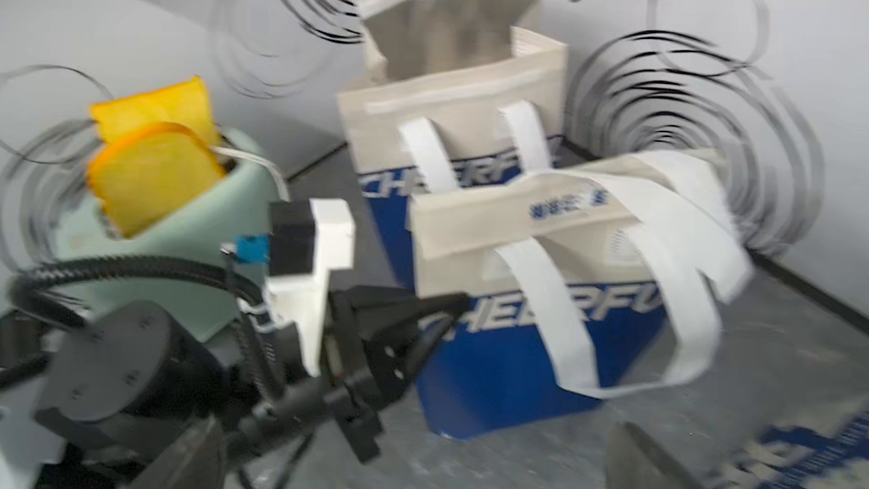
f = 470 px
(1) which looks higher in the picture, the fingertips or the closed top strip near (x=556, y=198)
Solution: In the picture, the closed top strip near (x=556, y=198) appears higher than the fingertips.
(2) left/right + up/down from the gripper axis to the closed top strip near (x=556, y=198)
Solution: The sideways and vertical offset from the gripper's axis to the closed top strip near (x=556, y=198) is 8.1cm right and 4.3cm down.
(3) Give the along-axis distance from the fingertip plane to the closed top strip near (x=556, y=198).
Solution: Estimated 17.8cm.
